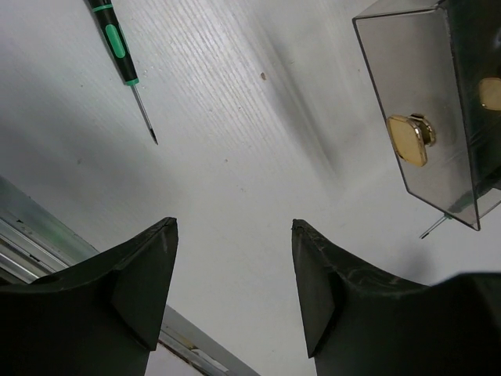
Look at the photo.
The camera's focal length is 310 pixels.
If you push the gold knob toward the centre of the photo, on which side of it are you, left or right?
Right.
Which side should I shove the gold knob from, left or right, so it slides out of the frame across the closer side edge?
Left.
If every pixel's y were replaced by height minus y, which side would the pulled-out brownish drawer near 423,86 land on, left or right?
Right.
